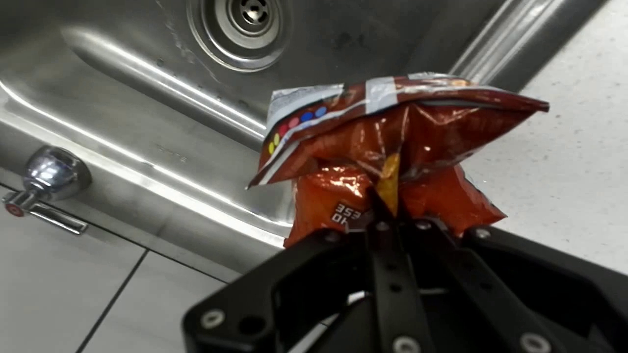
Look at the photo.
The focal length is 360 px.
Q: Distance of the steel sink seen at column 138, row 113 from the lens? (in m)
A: 0.401 meters
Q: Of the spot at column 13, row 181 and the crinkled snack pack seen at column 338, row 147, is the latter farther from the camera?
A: no
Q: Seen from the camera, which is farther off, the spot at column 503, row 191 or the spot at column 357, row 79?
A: the spot at column 357, row 79
